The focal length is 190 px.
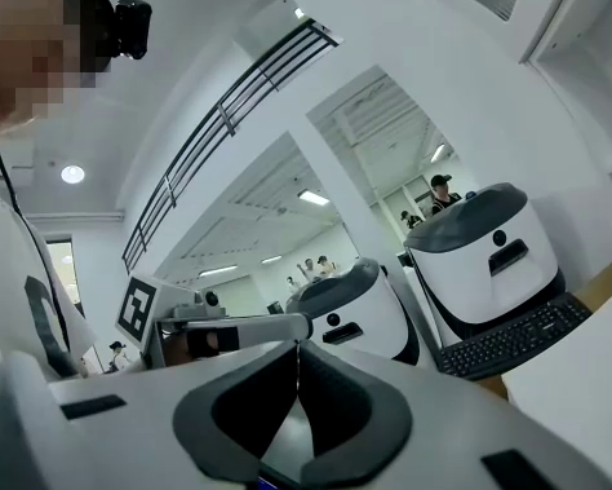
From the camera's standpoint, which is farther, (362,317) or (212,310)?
(362,317)

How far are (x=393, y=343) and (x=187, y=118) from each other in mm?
3729

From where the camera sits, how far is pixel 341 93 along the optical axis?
1.488 m

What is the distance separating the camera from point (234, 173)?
6.518 ft

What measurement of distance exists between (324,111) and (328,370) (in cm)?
204.7

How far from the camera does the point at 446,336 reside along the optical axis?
72.7 cm

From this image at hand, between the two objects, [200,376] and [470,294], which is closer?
[200,376]

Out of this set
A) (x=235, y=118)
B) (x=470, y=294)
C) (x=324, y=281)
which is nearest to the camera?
(x=470, y=294)

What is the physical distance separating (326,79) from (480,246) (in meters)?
1.784

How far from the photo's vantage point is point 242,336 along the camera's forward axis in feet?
0.454

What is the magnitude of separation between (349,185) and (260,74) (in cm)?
195.8

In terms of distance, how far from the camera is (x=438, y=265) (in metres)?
0.635

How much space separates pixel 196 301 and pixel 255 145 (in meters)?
2.005

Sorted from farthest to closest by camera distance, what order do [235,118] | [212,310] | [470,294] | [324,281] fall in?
1. [235,118]
2. [324,281]
3. [470,294]
4. [212,310]

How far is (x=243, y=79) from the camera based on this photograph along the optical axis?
2048 mm

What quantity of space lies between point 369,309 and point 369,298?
4.6 centimetres

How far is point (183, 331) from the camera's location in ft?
0.471

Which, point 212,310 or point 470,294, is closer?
point 212,310

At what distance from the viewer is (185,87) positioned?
7.915 feet

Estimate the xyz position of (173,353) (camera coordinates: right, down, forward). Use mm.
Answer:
(-114, 93, 135)

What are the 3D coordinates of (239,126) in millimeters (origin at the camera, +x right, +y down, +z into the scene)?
(-818, -1486, 2150)

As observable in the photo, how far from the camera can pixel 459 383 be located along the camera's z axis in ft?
0.172

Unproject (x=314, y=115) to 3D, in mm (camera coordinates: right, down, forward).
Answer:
(84, -1207, 1641)
